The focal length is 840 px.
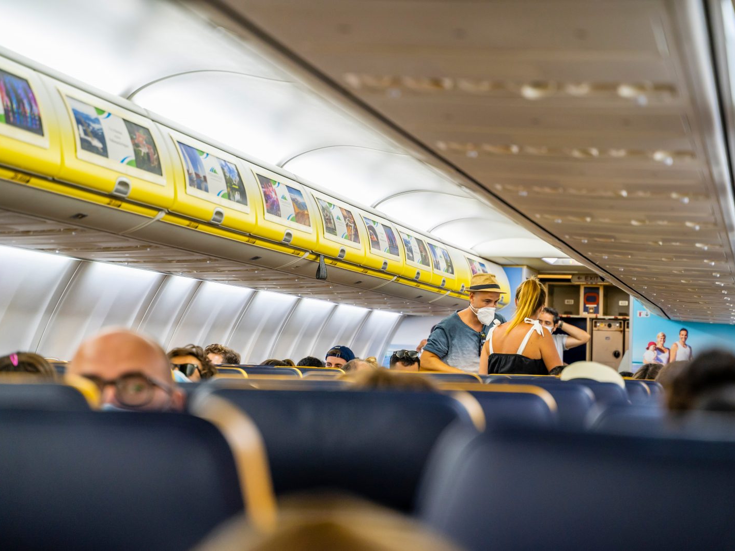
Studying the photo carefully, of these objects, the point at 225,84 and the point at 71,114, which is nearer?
the point at 71,114

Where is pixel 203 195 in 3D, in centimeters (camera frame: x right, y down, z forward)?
(-251, -122, 1283)

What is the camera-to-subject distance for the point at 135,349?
292cm

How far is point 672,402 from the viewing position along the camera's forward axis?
2521mm

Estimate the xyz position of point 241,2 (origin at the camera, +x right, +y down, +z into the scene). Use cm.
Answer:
(-64, -138, 424)

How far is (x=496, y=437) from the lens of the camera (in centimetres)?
148

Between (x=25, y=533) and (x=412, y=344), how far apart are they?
32.6 metres

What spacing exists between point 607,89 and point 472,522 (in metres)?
4.49

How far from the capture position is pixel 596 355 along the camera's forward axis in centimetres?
3660

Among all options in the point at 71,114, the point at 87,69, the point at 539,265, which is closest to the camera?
the point at 71,114

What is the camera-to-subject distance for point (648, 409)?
8.66 feet

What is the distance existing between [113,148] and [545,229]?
19.2ft

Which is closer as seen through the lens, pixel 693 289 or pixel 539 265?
pixel 693 289

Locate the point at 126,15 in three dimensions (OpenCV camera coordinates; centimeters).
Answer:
(-313, -338, 1088)

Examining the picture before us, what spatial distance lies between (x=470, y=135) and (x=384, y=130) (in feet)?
2.23

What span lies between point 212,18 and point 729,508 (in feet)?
12.4

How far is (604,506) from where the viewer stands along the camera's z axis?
1386mm

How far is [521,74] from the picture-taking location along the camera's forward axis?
5.21 metres

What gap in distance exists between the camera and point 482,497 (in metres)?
1.47

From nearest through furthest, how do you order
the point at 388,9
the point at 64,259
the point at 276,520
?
the point at 276,520 < the point at 388,9 < the point at 64,259

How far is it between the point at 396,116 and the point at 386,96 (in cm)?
45

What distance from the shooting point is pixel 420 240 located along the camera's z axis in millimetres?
23958

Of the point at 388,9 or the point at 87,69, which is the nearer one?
the point at 388,9
